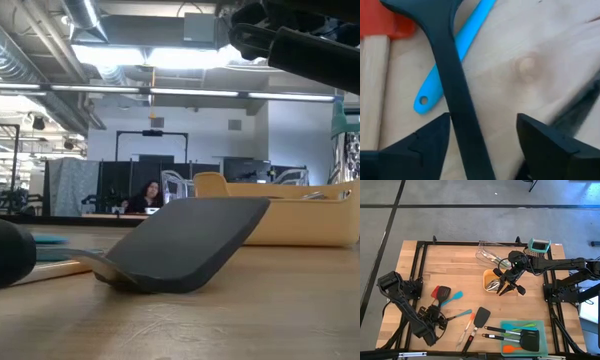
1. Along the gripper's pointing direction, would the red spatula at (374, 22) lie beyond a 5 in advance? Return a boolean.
False
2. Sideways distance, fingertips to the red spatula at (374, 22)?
3.6 in left.
